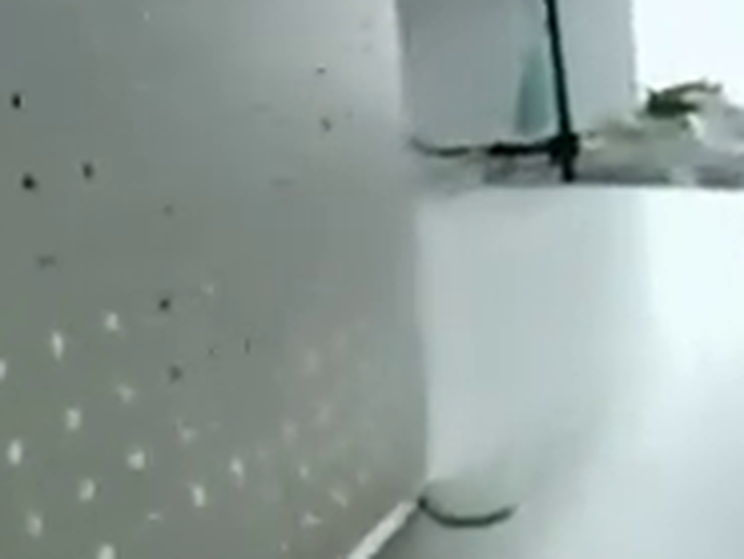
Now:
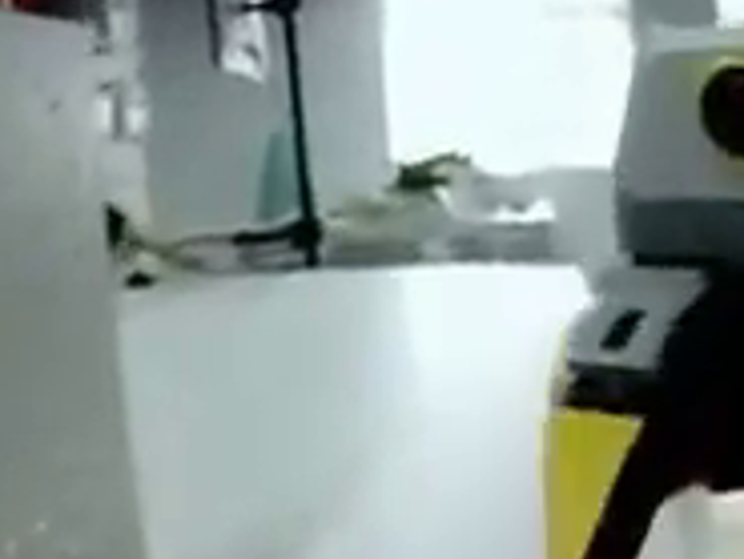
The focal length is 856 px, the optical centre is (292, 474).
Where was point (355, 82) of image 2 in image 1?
[604, 3]
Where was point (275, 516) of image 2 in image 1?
[557, 422]
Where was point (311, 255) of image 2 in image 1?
[568, 171]
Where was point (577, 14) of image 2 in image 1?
out of view
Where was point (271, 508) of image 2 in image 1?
[552, 413]
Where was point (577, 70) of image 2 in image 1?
out of view
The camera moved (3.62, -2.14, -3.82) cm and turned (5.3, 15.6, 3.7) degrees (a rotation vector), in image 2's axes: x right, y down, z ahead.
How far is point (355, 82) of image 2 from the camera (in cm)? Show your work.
Match in image 1: (604, 3)
Lens distortion: too large to triangulate
Depth by eye ~ 489.8 cm
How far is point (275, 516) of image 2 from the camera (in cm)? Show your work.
Match in image 1: (557, 422)
Lens distortion: too large to triangulate
Depth by eye ~ 67.7 cm
